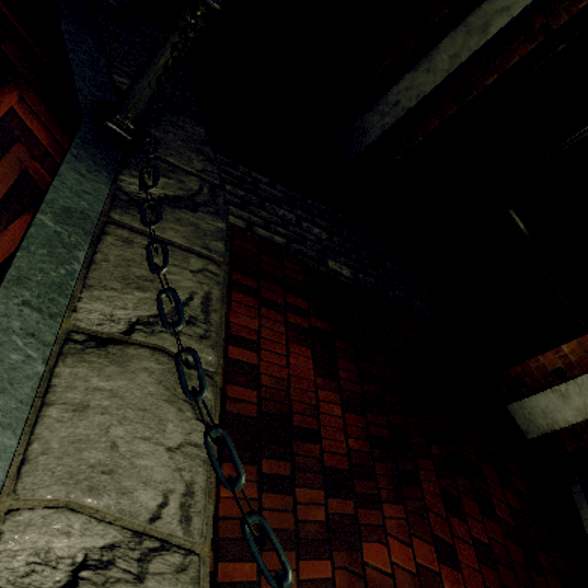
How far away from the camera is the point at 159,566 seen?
148 cm

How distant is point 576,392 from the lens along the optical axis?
4021mm

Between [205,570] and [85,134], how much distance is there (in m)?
1.96

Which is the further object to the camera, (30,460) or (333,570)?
(333,570)

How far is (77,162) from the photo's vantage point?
6.96 feet

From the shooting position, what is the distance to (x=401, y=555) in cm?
234

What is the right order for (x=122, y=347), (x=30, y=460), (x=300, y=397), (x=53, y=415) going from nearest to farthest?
(x=30, y=460)
(x=53, y=415)
(x=122, y=347)
(x=300, y=397)

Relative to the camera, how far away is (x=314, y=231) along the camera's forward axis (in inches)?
137

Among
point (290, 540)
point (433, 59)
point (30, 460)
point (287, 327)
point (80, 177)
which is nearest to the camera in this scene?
point (30, 460)

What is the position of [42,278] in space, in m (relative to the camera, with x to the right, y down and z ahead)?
(-0.92, -0.06, 1.69)

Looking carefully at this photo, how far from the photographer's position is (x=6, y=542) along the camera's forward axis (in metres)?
1.22

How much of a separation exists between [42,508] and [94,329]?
25.2 inches

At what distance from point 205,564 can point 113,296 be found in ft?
3.38

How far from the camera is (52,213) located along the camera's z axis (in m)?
1.87

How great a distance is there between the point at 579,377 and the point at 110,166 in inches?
149

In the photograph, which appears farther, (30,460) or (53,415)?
(53,415)

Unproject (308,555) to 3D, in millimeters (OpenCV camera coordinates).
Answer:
(47, 1037, 1952)

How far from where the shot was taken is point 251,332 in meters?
2.41

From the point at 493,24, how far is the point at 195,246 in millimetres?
3424

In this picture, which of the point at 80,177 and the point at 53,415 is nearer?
the point at 53,415

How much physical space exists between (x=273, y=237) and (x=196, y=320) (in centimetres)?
104

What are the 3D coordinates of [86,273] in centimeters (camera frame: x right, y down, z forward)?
(-83, -8, 185)

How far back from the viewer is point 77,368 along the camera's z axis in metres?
1.62
